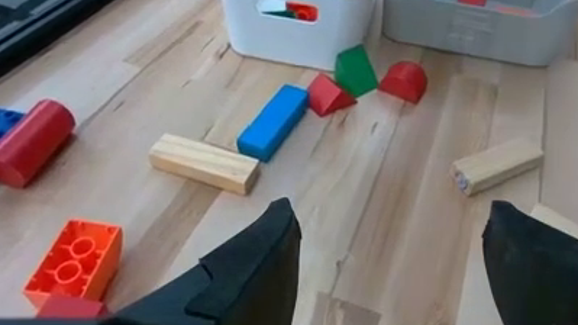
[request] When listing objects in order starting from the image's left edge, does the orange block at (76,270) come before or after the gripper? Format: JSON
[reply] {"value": "before"}
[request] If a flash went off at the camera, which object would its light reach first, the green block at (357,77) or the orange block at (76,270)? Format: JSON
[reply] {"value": "the orange block"}
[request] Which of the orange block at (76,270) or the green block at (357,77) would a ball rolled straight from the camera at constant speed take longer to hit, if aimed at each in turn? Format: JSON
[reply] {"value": "the green block"}
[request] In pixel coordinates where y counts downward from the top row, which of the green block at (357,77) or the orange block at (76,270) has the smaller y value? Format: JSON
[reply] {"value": "the green block"}
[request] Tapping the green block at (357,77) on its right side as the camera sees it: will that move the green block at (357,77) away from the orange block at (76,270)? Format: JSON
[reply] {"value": "no"}
